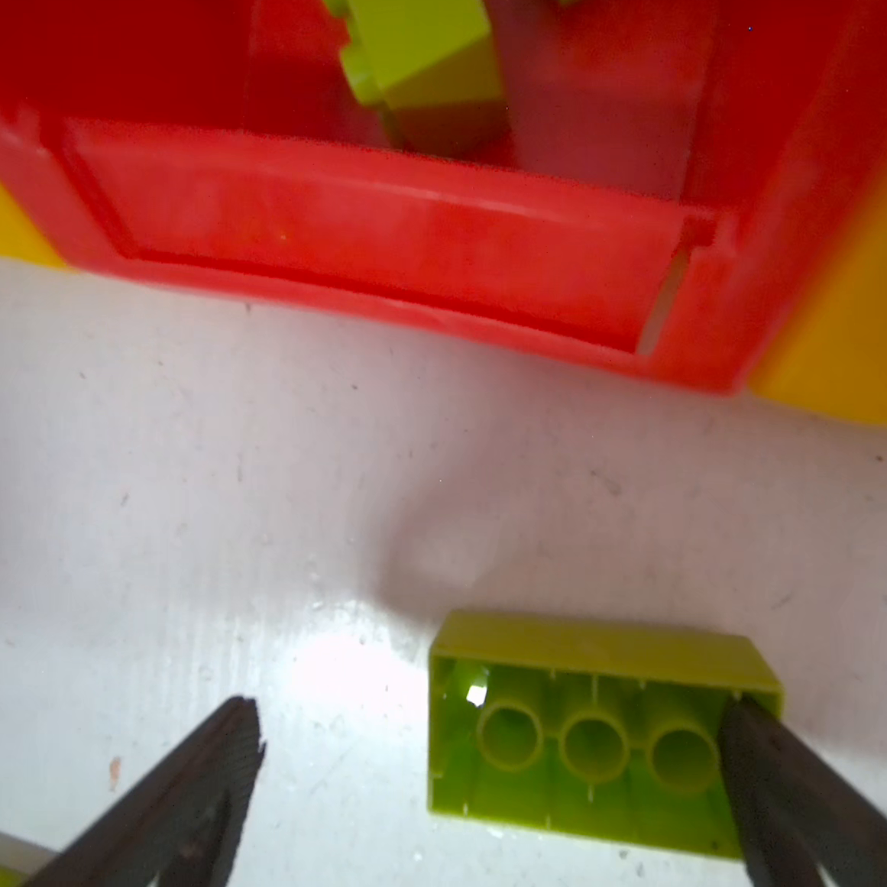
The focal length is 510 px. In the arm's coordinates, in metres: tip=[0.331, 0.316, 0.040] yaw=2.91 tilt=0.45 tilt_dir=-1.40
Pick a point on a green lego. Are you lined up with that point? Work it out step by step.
Green lego: at (575, 713)
Spot straight below the gripper: (486, 706)
Error right in the image ≈ 0.016 m
Error up in the image ≈ 0.000 m
Image right, in the arm's axes = (cos(yaw), sin(yaw)) = (cos(2.91), sin(2.91)) = (-0.973, 0.230)
Image up, in the arm's axes = (-sin(yaw), cos(yaw)) = (-0.230, -0.973)
Move = error right × image right + error up × image up = 0.016 × (-0.973, 0.230) + 0.000 × (-0.230, -0.973) = (-0.016, 0.004) m
Target = tip + move = (0.331, 0.316) + (-0.016, 0.004) = (0.315, 0.320) m
Length of the move = √((-0.016)² + 0.004²) = 0.016 m
Lined up (within 0.02 m)? 0.016 < 0.02, so yes
